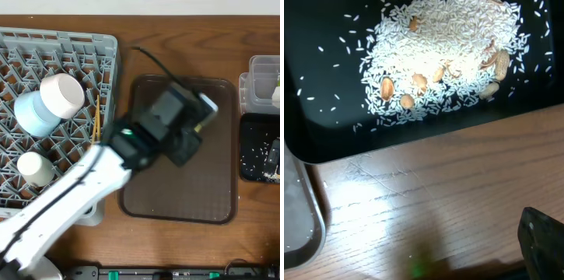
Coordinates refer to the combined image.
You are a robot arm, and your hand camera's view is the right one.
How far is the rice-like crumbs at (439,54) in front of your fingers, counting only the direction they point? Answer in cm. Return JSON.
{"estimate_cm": 17.5}

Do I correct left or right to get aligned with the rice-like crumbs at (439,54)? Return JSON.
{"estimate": "right"}

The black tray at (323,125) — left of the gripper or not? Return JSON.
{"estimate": true}

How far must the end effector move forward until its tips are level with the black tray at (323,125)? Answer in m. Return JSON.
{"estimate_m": 0.160}

